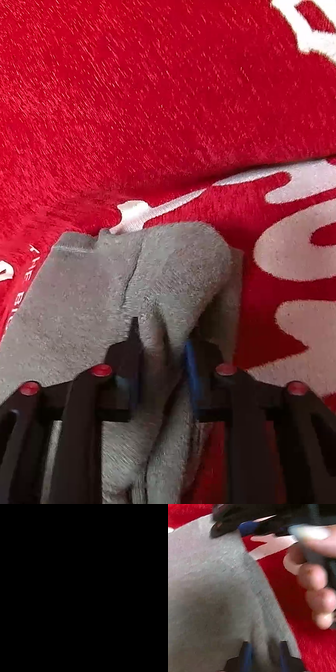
### Check the photo: how much farther is the point at (175, 559) than the grey cloth located at (177, 598)? Roughly is fine.
3 cm

### Which one is deeper in the image, the point at (335, 575) or the point at (283, 598)?
The point at (283, 598)

### I need to know if the point at (318, 615) is closer than 19 cm to the camera.
Yes

### What is the true 3D distance from the point at (335, 575) to the grey cloth located at (177, 598)? Roughly is fine.
15 cm

### Is it more than 6 cm from the camera to the point at (261, 659)?
Yes

### How far away from the viewer does the point at (297, 608) sit? Roughly is fine.
15 cm

### Q: distance between the point at (261, 659) and the point at (189, 644)? Roughly is fine.
6 cm

### what depth is the point at (189, 644) at
Roughly is fine.
12 cm

